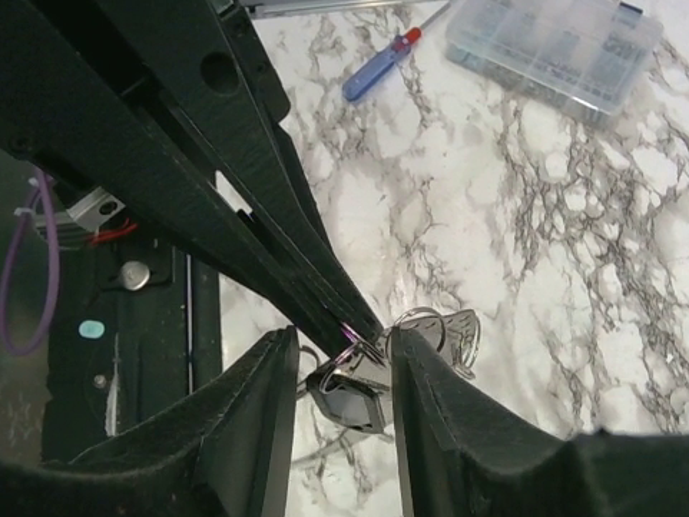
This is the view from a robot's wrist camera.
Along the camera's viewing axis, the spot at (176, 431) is 82 mm out.
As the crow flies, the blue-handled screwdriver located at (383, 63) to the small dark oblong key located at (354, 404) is 527 mm.
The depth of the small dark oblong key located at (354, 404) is 164 mm.
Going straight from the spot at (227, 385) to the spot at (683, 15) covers 763 mm.
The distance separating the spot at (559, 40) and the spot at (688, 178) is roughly 197 mm.
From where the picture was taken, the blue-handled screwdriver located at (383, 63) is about 622 mm away.
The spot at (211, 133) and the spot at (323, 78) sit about 533 mm from each other.
